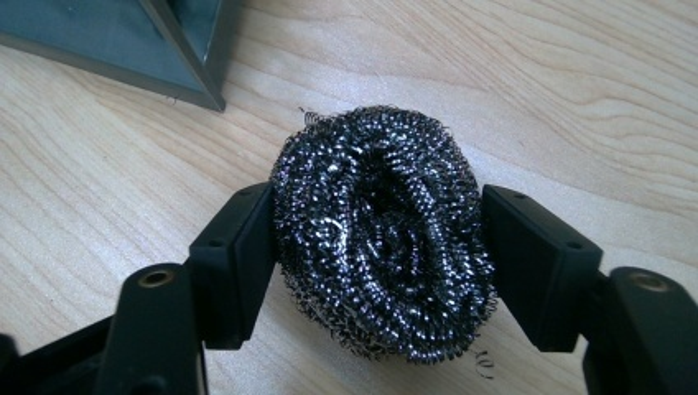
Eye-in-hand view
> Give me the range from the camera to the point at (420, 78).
about 136 mm
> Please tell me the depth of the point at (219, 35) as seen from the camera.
about 120 mm
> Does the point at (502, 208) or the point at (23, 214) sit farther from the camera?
the point at (23, 214)
